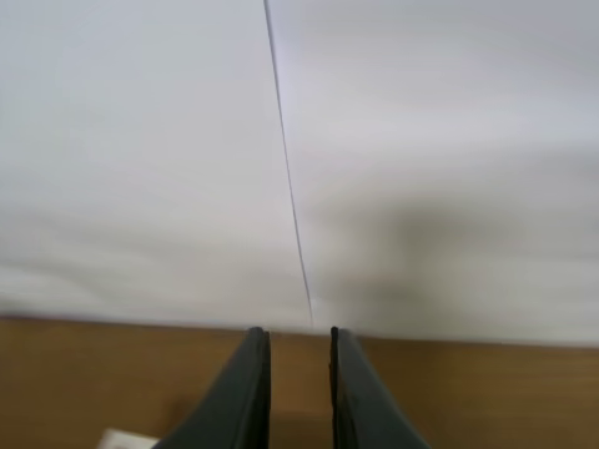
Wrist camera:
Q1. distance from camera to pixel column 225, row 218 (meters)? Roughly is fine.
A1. It's 0.33 meters away.

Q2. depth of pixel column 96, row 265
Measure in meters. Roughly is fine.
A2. 0.40 meters or so.

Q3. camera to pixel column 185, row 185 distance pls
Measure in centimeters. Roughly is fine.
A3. That's 30 centimeters.

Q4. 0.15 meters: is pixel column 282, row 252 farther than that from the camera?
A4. Yes.

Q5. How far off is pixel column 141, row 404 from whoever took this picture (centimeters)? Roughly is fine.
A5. Roughly 39 centimeters.

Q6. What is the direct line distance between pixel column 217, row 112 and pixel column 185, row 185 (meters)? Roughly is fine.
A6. They're about 0.07 meters apart.

